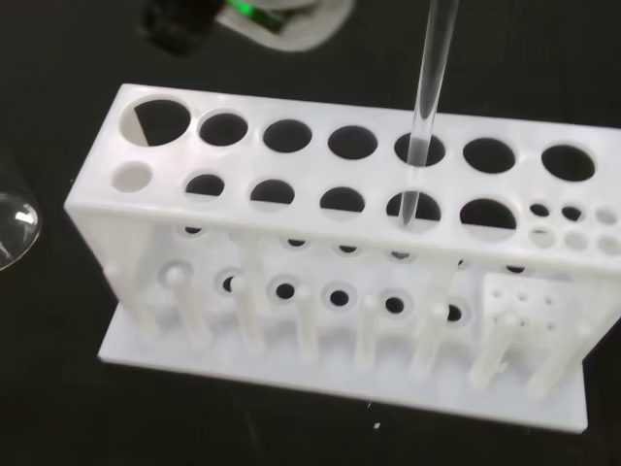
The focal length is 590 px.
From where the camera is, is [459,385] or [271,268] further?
[271,268]

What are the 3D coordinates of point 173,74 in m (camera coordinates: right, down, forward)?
(-0.097, -0.111, 0.414)

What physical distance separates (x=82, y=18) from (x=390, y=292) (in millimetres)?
322

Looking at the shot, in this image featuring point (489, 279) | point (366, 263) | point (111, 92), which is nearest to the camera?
point (489, 279)

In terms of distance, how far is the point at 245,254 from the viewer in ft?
0.820

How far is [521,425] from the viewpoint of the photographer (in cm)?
27.1

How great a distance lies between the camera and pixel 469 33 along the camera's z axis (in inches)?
17.01

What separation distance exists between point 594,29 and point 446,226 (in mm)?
294

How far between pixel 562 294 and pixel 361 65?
21.2 cm

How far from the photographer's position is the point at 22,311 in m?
0.310

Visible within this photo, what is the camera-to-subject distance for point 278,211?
0.765 ft

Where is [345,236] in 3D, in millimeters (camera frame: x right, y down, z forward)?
(12, 1, 226)

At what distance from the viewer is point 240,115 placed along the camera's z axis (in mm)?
266

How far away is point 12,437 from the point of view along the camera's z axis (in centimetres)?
27.3

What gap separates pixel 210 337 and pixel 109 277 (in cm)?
6.1

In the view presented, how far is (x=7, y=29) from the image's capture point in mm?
446

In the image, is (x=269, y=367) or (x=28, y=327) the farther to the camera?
(x=28, y=327)

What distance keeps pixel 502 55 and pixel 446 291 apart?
0.240 m

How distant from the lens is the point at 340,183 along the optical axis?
0.241 m

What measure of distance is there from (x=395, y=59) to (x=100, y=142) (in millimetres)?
235

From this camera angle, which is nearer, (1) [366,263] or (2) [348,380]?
(2) [348,380]

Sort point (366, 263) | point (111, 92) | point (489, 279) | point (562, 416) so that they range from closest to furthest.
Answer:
point (562, 416) < point (489, 279) < point (366, 263) < point (111, 92)

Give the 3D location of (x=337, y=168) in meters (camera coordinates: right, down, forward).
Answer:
(0.010, -0.027, 0.245)
